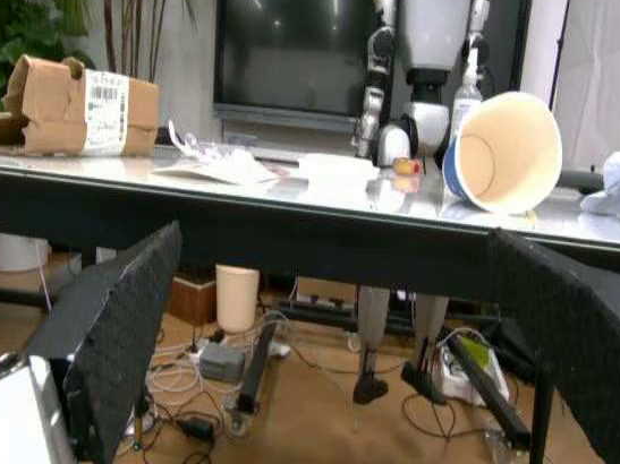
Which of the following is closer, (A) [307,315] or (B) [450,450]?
(B) [450,450]

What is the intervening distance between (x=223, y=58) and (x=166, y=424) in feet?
6.05

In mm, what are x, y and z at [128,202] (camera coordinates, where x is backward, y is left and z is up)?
(-295, 149, 19)

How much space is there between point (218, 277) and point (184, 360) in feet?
1.37

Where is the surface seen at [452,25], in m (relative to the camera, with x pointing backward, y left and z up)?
(-1.090, -0.419, 0.457)

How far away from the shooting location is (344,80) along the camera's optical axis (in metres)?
2.45

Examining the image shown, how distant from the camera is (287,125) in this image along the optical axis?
2.50m

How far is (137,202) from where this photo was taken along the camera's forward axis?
0.29 m

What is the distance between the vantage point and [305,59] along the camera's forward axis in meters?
2.45

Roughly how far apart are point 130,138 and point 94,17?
8.380 ft

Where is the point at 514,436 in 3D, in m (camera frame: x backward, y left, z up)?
(-1.291, -0.705, -0.531)

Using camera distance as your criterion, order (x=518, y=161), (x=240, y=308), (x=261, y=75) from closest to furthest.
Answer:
1. (x=518, y=161)
2. (x=240, y=308)
3. (x=261, y=75)

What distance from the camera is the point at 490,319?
2009 mm

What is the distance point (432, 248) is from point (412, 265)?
1.8 centimetres

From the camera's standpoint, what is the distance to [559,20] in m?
2.09

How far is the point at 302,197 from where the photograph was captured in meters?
0.30

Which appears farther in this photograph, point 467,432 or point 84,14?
point 84,14

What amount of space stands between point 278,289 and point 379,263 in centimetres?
225.9

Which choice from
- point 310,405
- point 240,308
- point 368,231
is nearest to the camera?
point 368,231

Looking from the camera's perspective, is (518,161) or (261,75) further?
(261,75)

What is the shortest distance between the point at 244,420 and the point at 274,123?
1.61m

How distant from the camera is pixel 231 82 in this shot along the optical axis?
98.82 inches

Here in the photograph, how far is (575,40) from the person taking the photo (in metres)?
1.95
